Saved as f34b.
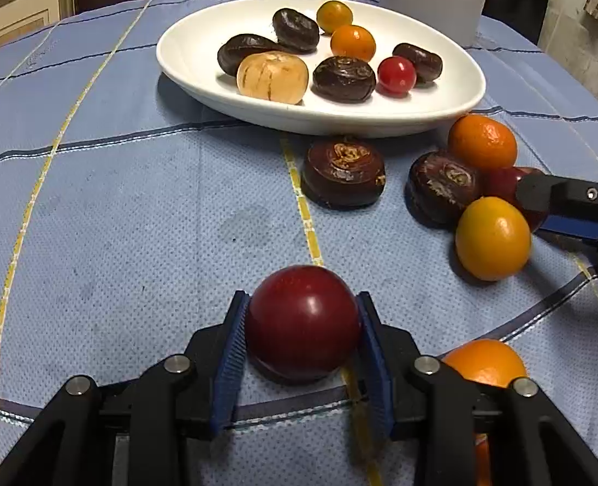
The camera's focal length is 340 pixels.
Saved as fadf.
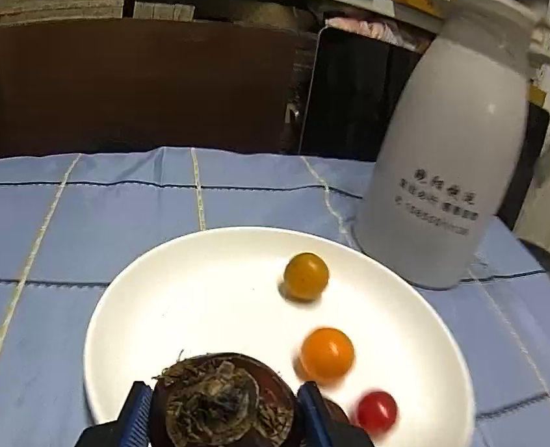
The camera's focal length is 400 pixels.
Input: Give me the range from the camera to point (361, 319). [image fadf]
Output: approx. 31.6 centimeters
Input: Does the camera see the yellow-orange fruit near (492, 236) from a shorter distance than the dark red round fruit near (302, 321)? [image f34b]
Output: no
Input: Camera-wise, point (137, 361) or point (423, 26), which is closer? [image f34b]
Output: point (137, 361)
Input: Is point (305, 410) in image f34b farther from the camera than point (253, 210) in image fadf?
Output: no
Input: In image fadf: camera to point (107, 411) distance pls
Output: approx. 17.4 centimeters
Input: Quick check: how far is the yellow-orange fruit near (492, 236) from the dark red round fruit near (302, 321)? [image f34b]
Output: approx. 8.7 centimeters
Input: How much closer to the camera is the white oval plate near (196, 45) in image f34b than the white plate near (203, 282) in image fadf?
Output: 6.8 centimeters
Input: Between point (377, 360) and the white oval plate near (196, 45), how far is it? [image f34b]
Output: approx. 27.0 centimeters
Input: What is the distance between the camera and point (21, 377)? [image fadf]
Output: approx. 20.6 centimeters
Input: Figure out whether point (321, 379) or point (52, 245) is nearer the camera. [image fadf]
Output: point (321, 379)
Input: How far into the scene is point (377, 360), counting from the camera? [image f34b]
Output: approx. 8.4 centimeters
